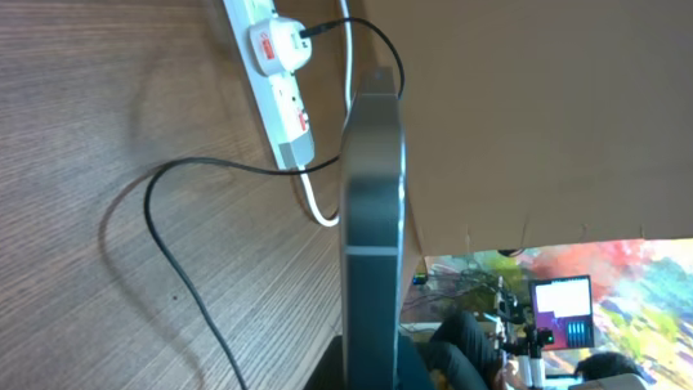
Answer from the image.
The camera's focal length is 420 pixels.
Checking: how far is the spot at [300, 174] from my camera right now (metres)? 0.495 metres
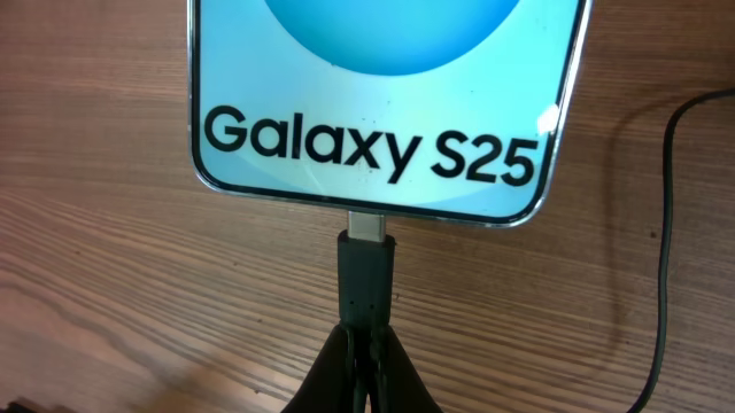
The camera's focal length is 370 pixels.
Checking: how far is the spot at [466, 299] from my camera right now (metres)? 0.265 metres
